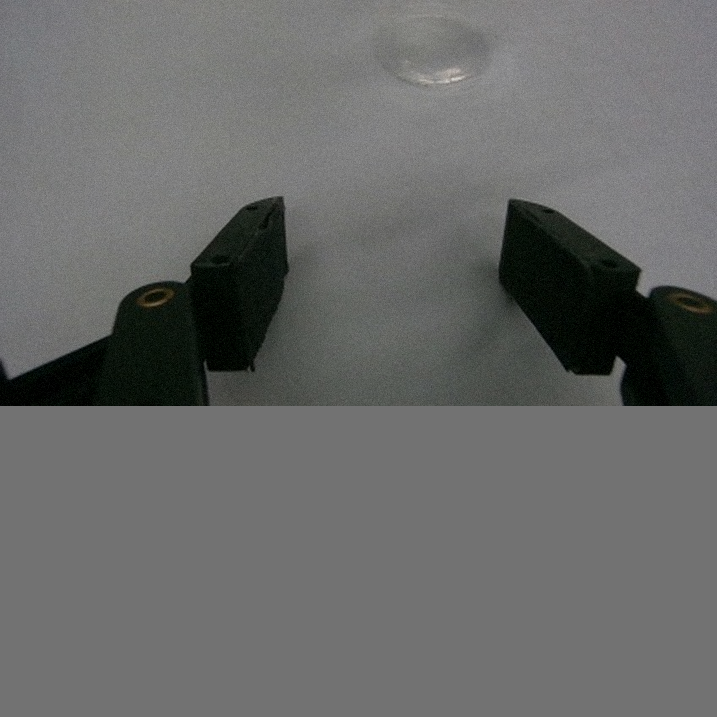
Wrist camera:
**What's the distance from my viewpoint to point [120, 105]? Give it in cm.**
Around 19.9 cm.

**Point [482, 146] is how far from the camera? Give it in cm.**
Around 19.7 cm.

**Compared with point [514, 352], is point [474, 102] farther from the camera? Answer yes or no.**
Yes.

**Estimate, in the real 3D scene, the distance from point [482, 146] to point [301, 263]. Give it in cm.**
Around 11.4 cm.

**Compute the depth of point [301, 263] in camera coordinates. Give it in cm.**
Around 16.2 cm.

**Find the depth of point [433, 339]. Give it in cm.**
Around 14.8 cm.

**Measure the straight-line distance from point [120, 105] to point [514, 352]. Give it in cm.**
Around 23.0 cm.

